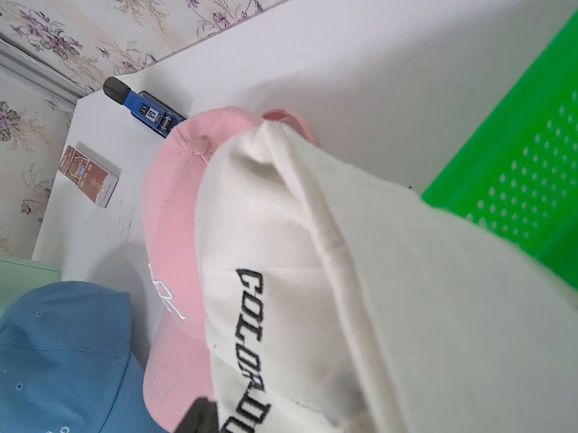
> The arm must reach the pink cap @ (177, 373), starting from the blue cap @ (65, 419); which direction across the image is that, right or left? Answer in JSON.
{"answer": "right"}
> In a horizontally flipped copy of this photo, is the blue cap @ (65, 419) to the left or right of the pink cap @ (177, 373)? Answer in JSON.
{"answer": "right"}
